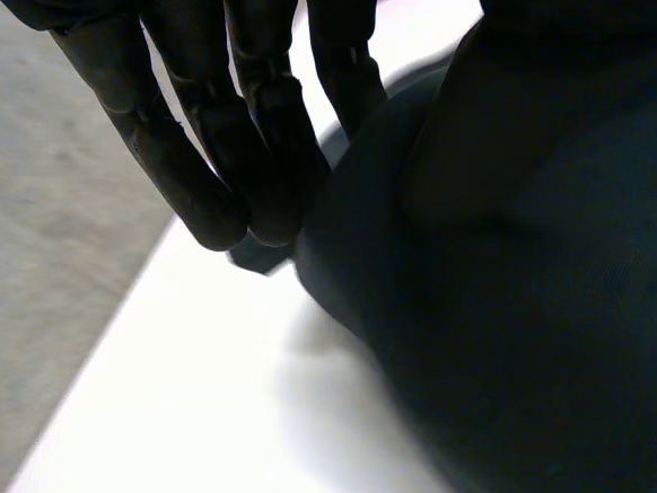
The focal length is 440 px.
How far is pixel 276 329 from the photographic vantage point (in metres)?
0.366

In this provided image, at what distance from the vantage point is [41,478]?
0.438 m

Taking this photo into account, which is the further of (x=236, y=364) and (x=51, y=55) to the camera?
(x=51, y=55)

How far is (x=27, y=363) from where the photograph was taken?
0.475m

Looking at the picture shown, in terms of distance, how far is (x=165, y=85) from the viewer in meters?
0.608

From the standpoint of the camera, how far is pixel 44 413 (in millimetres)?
483

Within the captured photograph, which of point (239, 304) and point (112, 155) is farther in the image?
point (112, 155)

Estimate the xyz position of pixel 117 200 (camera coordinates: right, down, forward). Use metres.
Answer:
(-0.266, -0.058, 0.556)

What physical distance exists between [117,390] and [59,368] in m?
0.100

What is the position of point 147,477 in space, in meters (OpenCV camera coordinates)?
(-0.153, 0.195, 0.368)

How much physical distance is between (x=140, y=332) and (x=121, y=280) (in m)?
0.100

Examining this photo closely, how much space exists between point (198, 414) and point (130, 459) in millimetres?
85

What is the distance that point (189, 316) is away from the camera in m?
0.449

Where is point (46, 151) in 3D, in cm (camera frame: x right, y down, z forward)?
(-32.3, -10.9, 50.2)

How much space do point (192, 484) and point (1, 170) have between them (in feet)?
1.268

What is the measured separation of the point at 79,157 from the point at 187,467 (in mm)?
384

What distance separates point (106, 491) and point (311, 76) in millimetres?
508

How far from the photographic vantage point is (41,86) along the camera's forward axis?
50.3 cm

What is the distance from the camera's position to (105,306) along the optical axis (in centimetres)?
53.6

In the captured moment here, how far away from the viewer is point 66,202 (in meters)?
0.513
